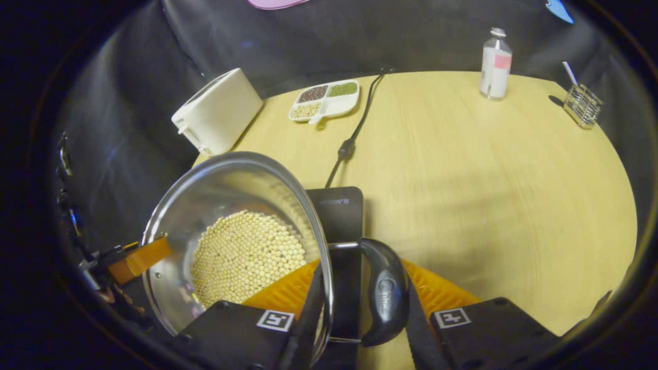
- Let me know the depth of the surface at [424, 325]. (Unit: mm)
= 59
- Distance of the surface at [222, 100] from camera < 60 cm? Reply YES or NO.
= YES
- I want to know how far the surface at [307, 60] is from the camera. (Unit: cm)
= 45.6
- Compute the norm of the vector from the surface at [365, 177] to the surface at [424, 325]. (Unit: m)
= 0.236
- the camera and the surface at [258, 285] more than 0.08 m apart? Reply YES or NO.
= YES
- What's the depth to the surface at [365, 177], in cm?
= 28.0
